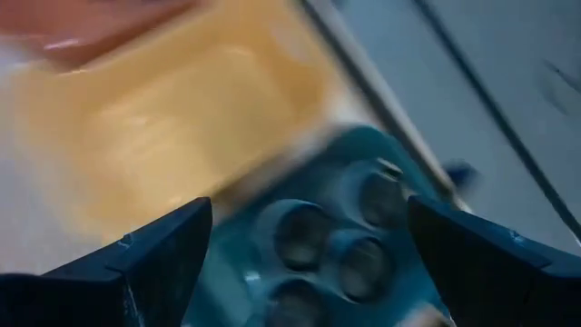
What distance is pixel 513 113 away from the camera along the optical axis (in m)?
1.516

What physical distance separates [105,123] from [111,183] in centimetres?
7.5

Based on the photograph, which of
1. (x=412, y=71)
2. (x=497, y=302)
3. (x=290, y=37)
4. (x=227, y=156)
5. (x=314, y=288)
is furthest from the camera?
(x=412, y=71)

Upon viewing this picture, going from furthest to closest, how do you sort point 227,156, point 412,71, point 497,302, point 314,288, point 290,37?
point 412,71, point 227,156, point 290,37, point 314,288, point 497,302

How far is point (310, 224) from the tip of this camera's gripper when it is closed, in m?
0.130

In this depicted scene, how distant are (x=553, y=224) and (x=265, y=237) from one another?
1.832 metres

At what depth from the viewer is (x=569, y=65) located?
1.627 metres

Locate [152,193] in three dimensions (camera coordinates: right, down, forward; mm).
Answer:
(-165, 36, 357)

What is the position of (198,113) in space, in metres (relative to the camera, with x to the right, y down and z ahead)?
(-0.117, -0.064, 0.382)

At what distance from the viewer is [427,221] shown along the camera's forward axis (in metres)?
0.095

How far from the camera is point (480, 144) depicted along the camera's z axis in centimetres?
144.8

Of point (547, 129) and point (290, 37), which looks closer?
point (290, 37)

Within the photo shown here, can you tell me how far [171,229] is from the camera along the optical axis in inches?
3.01

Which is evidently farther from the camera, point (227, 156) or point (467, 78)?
point (467, 78)

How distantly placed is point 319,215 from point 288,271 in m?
0.049

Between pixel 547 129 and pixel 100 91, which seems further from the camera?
pixel 547 129

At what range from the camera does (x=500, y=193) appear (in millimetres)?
1426

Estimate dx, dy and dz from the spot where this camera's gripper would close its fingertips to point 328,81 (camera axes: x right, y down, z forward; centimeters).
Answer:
(2.9, -10.1, 19.0)

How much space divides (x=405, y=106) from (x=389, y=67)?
0.204 meters

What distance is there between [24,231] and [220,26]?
329mm

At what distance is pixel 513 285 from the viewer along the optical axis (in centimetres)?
6.4

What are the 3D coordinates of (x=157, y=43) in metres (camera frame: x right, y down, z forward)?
(-0.147, -0.134, 0.328)

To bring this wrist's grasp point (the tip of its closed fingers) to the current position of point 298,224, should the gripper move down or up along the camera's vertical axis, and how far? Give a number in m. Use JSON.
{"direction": "down", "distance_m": 0.030}

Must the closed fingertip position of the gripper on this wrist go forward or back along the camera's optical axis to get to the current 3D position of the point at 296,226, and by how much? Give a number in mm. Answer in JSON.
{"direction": "forward", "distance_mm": 124}

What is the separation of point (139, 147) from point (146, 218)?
8.7 cm

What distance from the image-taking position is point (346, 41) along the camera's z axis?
42.8cm

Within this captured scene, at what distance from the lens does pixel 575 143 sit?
1558 mm
